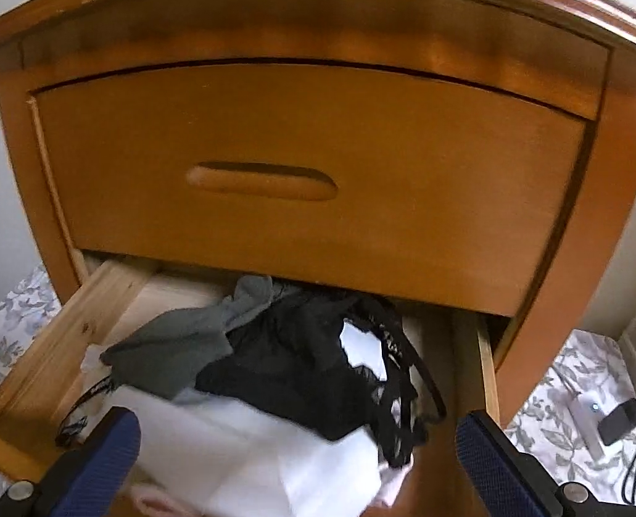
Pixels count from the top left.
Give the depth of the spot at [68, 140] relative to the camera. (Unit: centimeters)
Looks like 23.4 cm.
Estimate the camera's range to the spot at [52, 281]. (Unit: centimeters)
Roughly 31.7 cm.
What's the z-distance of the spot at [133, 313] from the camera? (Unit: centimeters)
It's 36.8 cm away.
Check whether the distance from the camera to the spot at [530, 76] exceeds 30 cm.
no
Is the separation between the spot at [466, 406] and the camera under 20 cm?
no
